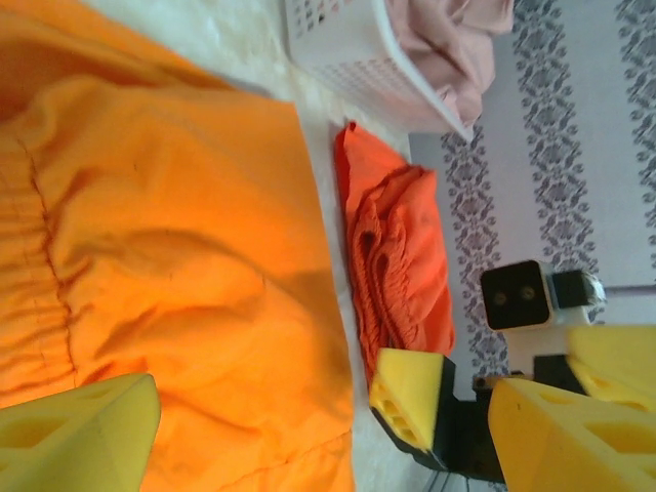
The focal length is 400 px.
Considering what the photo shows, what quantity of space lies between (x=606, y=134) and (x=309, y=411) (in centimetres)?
60.2

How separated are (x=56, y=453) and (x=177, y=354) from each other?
0.103 meters

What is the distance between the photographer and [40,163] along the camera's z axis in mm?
126

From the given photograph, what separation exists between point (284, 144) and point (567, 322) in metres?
0.211

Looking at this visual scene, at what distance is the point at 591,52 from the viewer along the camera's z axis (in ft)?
1.920

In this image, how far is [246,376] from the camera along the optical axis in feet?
0.683

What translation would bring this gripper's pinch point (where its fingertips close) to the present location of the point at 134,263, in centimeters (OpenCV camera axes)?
(-7.0, -2.9, 5.5)

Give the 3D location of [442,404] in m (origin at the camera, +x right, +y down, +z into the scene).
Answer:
(0.073, 0.093, 0.241)

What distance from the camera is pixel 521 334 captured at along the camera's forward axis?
25.0cm

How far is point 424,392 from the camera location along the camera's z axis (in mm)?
233

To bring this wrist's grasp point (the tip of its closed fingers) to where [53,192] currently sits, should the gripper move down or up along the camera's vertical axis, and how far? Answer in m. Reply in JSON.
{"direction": "up", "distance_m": 0.053}

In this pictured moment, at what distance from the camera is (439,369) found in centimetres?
24.7

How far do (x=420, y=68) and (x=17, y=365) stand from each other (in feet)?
1.924

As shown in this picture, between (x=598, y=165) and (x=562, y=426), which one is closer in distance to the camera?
(x=562, y=426)

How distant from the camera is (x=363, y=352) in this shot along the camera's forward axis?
1.376 feet

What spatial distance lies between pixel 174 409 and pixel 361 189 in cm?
31.7

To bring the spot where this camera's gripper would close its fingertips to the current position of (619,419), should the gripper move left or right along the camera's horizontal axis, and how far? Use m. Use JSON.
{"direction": "right", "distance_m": 0.053}

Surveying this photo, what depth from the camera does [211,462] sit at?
184mm

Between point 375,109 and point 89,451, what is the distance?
454 mm

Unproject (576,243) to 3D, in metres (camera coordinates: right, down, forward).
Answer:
(0.383, -0.009, 0.599)

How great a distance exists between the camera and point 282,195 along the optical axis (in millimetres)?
251

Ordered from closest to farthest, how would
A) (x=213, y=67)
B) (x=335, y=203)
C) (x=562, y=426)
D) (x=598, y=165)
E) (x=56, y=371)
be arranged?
(x=562, y=426)
(x=56, y=371)
(x=213, y=67)
(x=335, y=203)
(x=598, y=165)

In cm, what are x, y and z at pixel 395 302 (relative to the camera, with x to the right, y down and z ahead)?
(7.7, 5.6, 42.3)

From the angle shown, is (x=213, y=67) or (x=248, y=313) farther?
(x=213, y=67)

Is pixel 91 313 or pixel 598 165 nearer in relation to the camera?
pixel 91 313

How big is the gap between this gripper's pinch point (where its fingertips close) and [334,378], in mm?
194

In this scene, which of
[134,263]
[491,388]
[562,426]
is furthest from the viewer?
[491,388]
